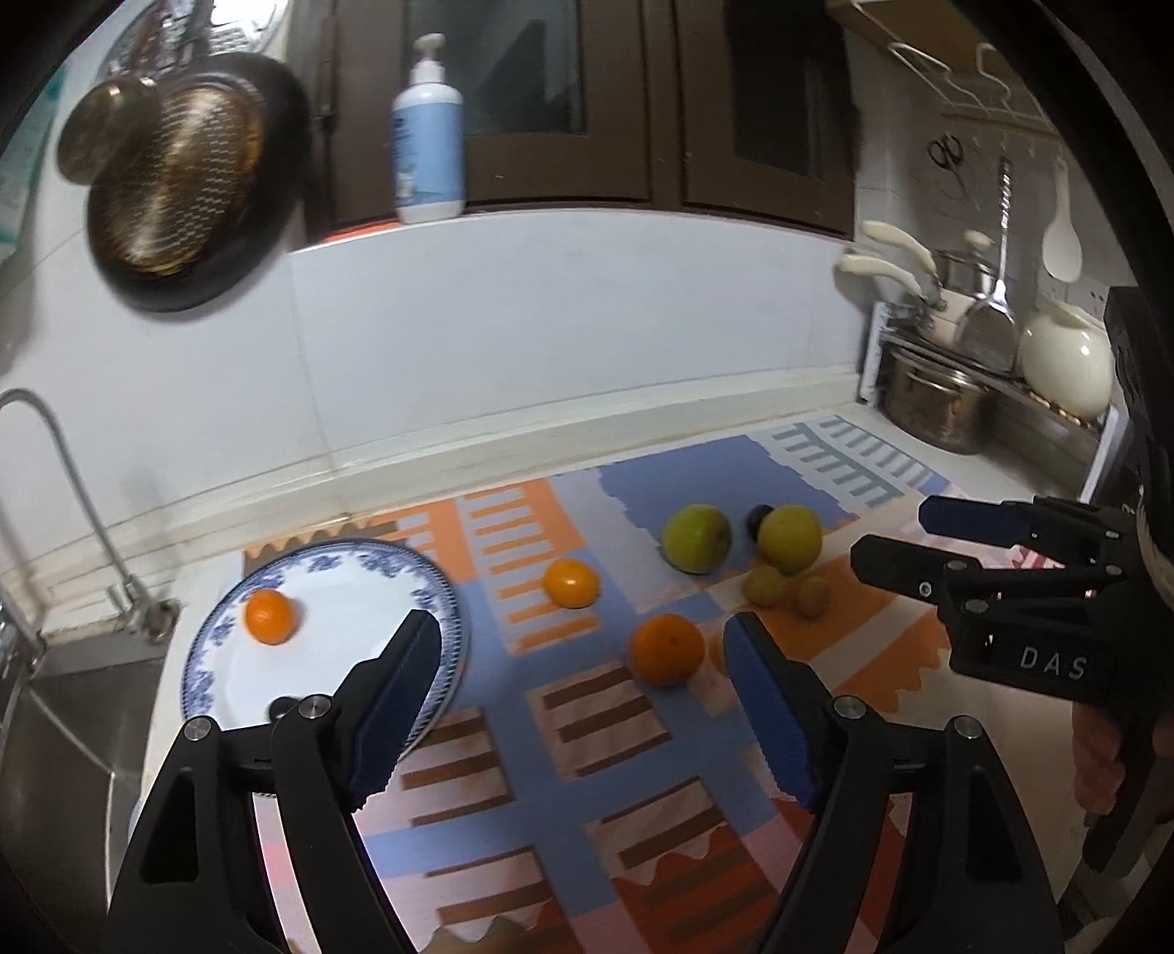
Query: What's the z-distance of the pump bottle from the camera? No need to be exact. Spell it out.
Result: Twenty-six centimetres.
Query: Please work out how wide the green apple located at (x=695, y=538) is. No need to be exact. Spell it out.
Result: Five centimetres.
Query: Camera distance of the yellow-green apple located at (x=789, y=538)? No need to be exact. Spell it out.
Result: Twenty-nine centimetres.
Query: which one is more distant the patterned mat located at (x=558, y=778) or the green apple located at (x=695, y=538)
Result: The green apple.
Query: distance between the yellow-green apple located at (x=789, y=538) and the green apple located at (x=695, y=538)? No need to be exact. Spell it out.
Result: Seven centimetres.
